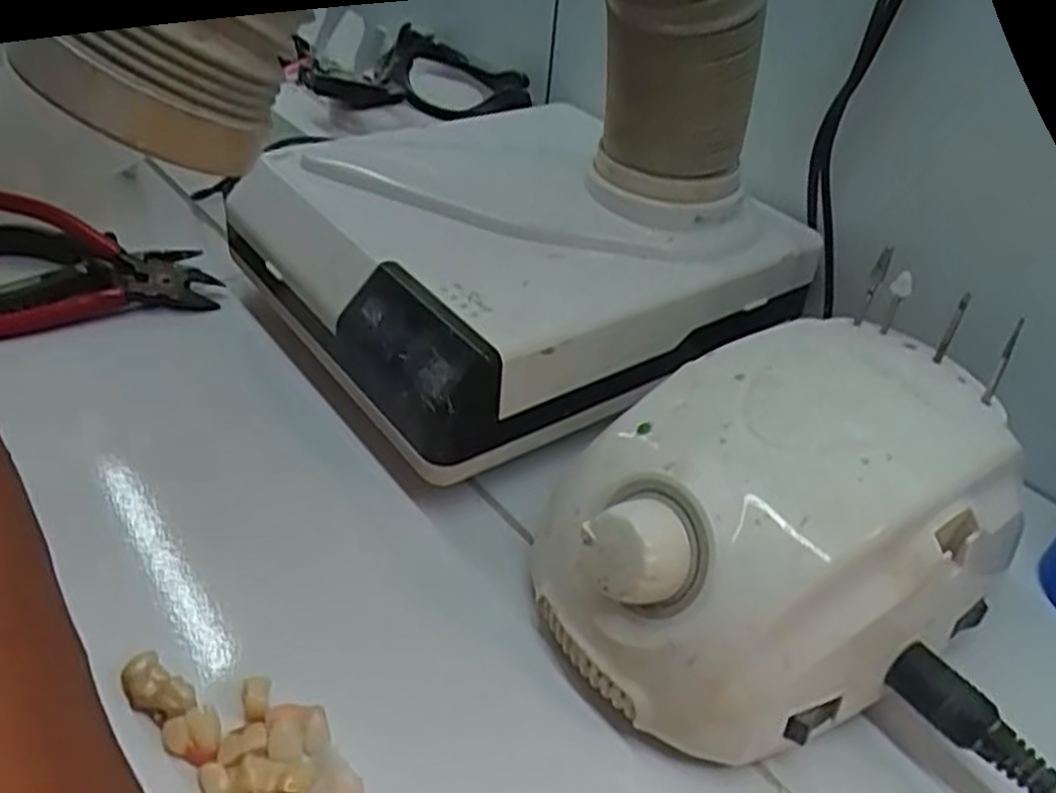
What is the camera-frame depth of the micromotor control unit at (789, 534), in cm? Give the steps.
Opposite edges: (590, 687), (979, 382)
Actual span parallel to the image plane: about 15.4 cm
Span in pixels = sqrt((979 - 590)^2 + (687 - 382)^2) = 494 px
Focal length: about 810 px
Distance = focal length * actual span / span in pixels = 810 * 15.4 / 494 = 25.3 cm
